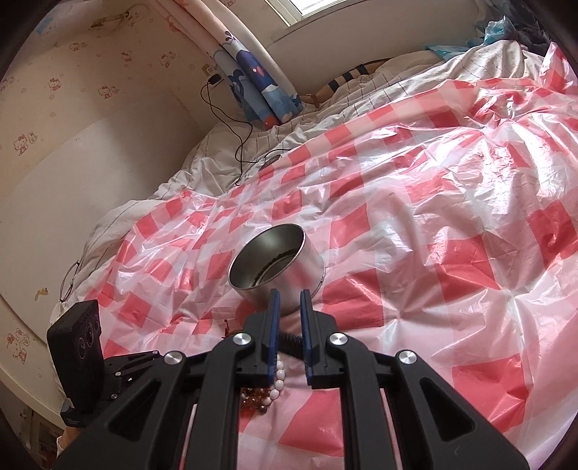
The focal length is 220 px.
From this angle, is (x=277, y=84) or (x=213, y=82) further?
(x=213, y=82)

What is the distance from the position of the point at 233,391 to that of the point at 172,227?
570 millimetres

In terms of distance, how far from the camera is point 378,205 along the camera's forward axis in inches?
9.43

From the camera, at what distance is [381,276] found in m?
0.183

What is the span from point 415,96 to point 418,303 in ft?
1.351

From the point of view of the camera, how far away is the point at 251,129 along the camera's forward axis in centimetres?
83.8

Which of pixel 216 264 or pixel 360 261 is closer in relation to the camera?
pixel 360 261

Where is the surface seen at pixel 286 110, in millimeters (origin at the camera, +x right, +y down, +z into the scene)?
(-13, -538, 790)

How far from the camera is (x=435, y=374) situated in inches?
2.12

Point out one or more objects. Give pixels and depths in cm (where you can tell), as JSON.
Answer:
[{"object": "tin", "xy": [278, 264]}, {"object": "blue curtain", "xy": [260, 83], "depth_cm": 71.4}, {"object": "black bracelet", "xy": [289, 340]}]

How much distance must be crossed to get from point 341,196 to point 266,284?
0.632ft

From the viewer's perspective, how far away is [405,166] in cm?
28.4

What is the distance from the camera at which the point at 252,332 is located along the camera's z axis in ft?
0.284

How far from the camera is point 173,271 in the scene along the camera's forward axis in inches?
17.34

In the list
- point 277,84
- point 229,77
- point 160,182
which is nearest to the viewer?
point 229,77

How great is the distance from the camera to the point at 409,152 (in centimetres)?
29.9

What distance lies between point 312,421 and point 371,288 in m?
0.121

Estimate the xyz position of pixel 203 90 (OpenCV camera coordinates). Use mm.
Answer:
(-454, -800, 902)
